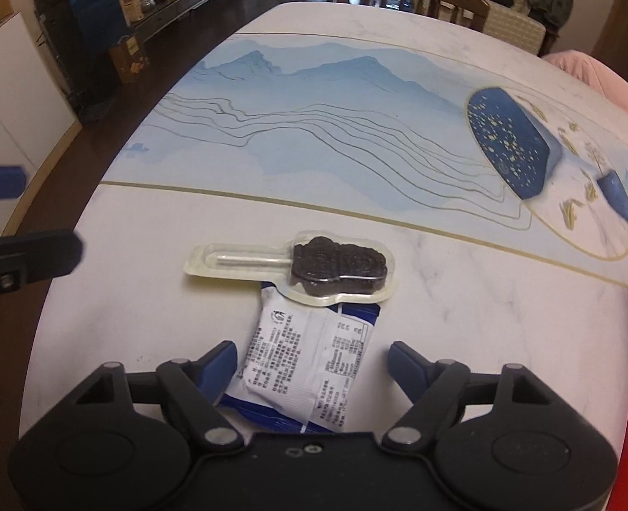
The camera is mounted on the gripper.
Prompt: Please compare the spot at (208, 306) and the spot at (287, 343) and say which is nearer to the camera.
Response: the spot at (287, 343)

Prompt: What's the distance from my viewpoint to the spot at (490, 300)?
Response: 17.4 cm

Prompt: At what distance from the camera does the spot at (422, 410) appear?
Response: 6.3 cm

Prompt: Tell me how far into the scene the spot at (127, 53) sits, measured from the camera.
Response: 143.1 cm

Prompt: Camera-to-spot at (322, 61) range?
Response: 30.0 cm

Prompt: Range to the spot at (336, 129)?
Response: 24.1 cm

